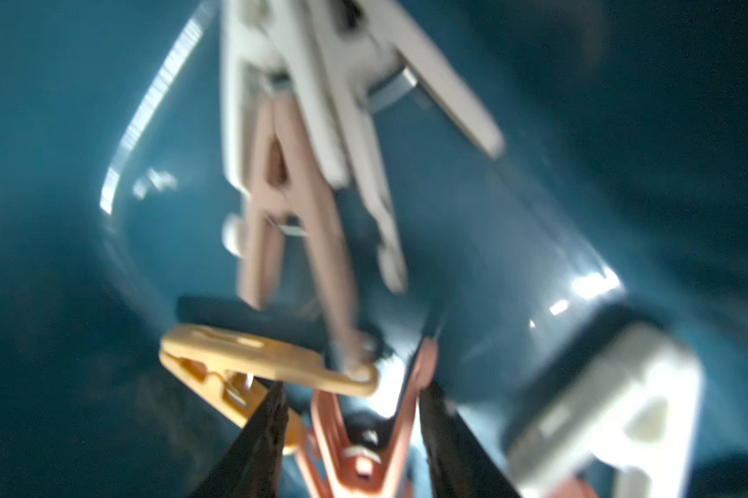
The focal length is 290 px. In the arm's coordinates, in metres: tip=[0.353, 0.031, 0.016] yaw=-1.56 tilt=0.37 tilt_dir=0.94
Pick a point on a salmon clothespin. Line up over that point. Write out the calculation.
Salmon clothespin: at (349, 460)
Where the gripper would land: (348, 397)
Error right in the picture ≈ 0.003 m
Error up in the picture ≈ -0.018 m
Picture right, in the arm's axes = (cos(yaw), sin(yaw)) = (cos(-1.56), sin(-1.56)) = (0.011, -1.000)
Picture up, in the arm's axes = (-sin(yaw), cos(yaw)) = (1.000, 0.011)
Move = error right × picture right + error up × picture up = 0.003 × (0.011, -1.000) + (-0.018) × (1.000, 0.011) = (-0.018, -0.003) m
Goal = tip + move = (0.353, 0.031) + (-0.018, -0.003) = (0.335, 0.028) m
Length of the move = √((-0.018)² + (-0.003)²) = 0.018 m
Lined up to begin with (within 0.02 m)? 0.018 < 0.02, so yes
